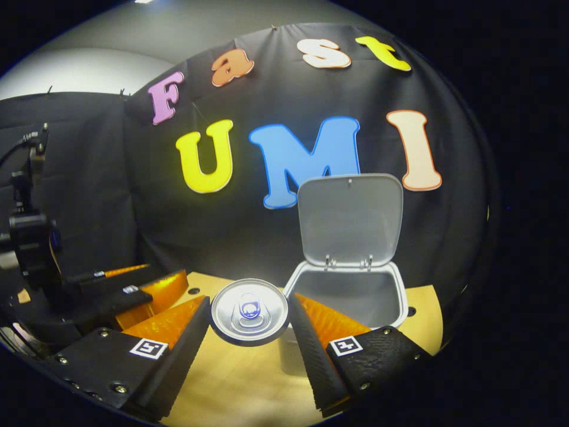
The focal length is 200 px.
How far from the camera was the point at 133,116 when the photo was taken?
603 mm

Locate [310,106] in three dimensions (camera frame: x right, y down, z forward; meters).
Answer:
(0.100, -0.383, 0.514)

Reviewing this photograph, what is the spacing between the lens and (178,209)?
70.7cm

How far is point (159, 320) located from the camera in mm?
81

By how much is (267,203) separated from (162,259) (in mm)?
611

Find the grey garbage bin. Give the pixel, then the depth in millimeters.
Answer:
(349, 297), 367 millimeters

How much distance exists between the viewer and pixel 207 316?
11.1 centimetres

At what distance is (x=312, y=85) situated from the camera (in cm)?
49.1

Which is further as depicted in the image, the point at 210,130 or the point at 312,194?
the point at 210,130

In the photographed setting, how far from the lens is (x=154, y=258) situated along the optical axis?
0.756 m

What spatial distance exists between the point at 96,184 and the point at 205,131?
75.1 cm

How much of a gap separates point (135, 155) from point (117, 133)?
0.771ft

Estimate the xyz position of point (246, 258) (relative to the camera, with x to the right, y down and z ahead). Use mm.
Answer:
(-143, 198, 702)

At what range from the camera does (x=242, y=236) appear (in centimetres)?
68.1

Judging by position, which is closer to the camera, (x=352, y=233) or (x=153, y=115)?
(x=352, y=233)

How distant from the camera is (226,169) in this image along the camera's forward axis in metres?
0.634

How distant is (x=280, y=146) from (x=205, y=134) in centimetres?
30.5

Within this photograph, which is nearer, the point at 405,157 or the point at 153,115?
the point at 405,157

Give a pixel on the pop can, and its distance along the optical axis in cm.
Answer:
(249, 312), 11.5 cm
